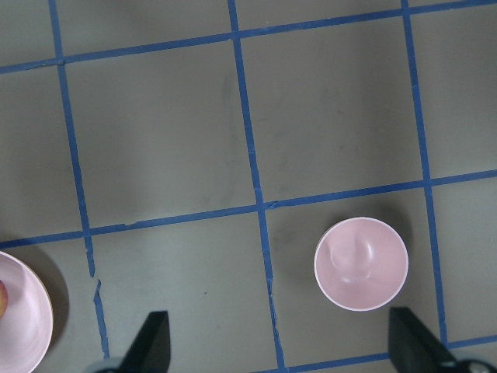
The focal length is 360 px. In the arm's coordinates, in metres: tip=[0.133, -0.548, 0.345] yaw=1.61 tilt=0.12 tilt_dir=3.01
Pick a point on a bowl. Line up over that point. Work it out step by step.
Bowl: pixel (361, 260)
Spot straight below the gripper: (256, 233)
Gap right in the image ~ 0.146 m
Gap up in the image ~ -0.042 m
Image right, in the arm's axes = (cos(yaw), sin(yaw)) = (cos(1.61), sin(1.61)) = (-0.039, 0.999)
Image up, in the arm's axes = (-sin(yaw), cos(yaw)) = (-0.999, -0.039)
Move = gap right * image right + gap up * image up = 0.146 * (-0.039, 0.999) + (-0.042) * (-0.999, -0.039) = (0.036, 0.147) m
New position = tip + move = (0.133, -0.548) + (0.036, 0.147) = (0.169, -0.401) m
Distance to move = sqrt(0.036**2 + 0.147**2) = 0.151 m
Lined up before the move (within 0.02 m)? 0.151 >= 0.02, so no
